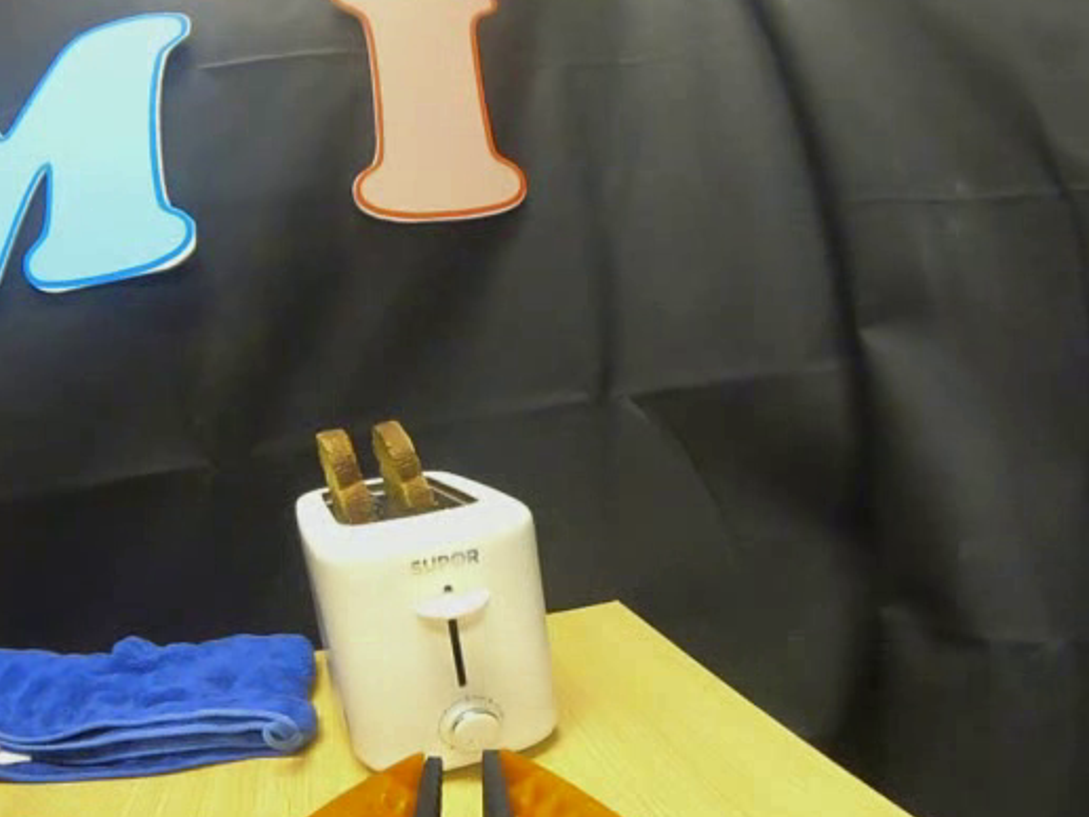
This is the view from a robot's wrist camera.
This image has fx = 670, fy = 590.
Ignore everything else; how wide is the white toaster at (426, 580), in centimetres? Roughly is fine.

12 centimetres

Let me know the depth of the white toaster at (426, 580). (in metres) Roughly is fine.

0.33 metres

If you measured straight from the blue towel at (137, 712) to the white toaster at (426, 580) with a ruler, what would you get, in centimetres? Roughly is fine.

23 centimetres

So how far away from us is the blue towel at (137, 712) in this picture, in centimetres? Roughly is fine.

38 centimetres

